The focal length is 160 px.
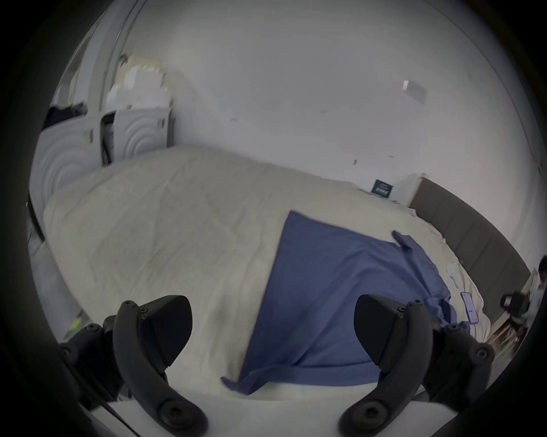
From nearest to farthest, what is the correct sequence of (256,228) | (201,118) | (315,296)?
(315,296)
(256,228)
(201,118)

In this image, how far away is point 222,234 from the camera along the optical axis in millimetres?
379

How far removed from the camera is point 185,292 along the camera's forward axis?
23.6cm

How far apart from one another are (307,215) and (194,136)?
126.4cm

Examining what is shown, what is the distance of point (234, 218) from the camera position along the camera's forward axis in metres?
0.442

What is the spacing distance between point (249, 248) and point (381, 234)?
518 millimetres

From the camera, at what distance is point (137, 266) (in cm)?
23.8

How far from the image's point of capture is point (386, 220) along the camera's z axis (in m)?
0.669

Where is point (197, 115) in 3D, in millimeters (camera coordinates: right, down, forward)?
(-652, -884, 1095)

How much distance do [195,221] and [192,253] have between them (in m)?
0.113

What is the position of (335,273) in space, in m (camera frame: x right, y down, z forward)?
(0.146, 0.130, 0.350)

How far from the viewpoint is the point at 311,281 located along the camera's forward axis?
1.050ft

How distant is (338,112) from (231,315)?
49.48 inches

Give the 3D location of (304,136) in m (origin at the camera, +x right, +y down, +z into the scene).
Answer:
(0.219, -0.600, 1.056)

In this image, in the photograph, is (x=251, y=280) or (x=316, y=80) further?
(x=316, y=80)

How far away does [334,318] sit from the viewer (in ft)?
0.829

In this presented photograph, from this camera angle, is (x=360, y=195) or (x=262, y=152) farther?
(x=262, y=152)

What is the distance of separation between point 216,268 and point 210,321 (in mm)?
110

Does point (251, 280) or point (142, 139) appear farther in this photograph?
point (142, 139)

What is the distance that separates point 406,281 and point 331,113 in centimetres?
109.8

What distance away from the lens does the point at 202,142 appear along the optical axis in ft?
3.962

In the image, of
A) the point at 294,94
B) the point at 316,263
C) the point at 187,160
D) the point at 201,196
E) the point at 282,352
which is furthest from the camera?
the point at 294,94

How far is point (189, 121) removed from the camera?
1.126 meters
